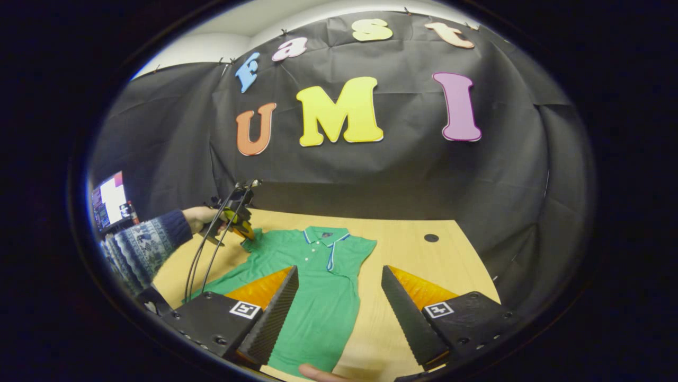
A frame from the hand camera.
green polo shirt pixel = 312,286
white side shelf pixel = Can't see any white side shelf
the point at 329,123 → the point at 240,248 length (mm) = 636
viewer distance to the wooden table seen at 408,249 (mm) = 485
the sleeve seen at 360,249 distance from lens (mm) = 502
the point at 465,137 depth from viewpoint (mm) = 442
